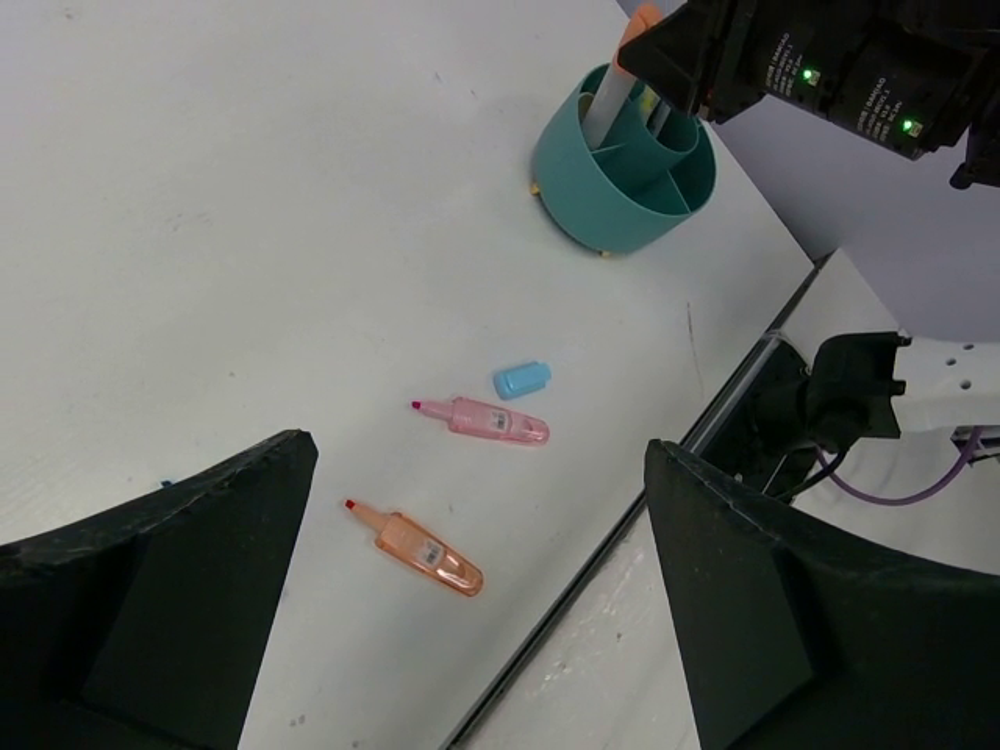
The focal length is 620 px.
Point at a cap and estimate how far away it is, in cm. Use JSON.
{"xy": [525, 378], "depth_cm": 49.4}
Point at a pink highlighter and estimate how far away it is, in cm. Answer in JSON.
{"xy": [471, 417], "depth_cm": 46.7}
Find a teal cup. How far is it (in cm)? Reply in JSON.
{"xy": [616, 196], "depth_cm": 48.7}
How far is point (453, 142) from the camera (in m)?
0.543
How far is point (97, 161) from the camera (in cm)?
40.7
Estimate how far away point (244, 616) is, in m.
0.113
